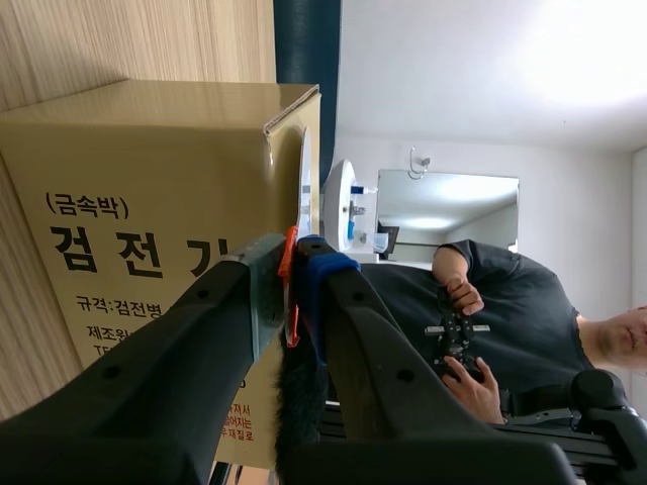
What is the distance between the camera and the spot at [524, 312] in centimetres? Just the number. 105.7
Which would the camera see as farther away: the spot at [591, 258] or the spot at [106, 101]? spot at [591, 258]
Could you work out the distance between the spot at [524, 312] and the spot at [590, 181] in centimetres? Just the number. 181.5
Which is the more distant of the spot at [189, 141] and the spot at [529, 393]? spot at [529, 393]
